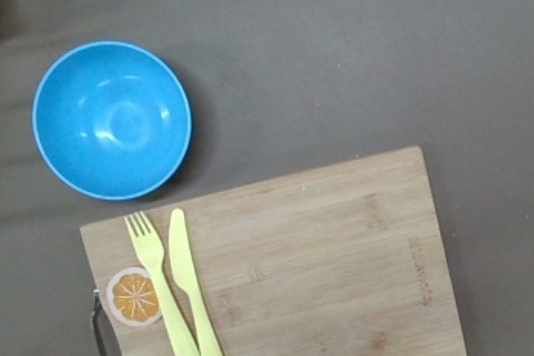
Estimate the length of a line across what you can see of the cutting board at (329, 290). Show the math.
Real size ~ 32.3 cm
Edges: (116, 339), (445, 264)
Size in pixels = sqrt((445 - 116)**2 + (339 - 264)**2) = 337 px
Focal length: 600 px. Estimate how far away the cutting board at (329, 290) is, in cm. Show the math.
Distance = focal length * real size / size in pixels = 600 * 32.3 / 337 = 57.5 cm
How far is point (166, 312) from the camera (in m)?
0.56
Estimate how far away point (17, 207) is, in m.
0.56
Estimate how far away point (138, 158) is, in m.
0.55
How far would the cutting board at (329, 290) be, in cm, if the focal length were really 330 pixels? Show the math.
Distance = focal length * real size / size in pixels = 330 * 32.3 / 337 = 31.6 cm
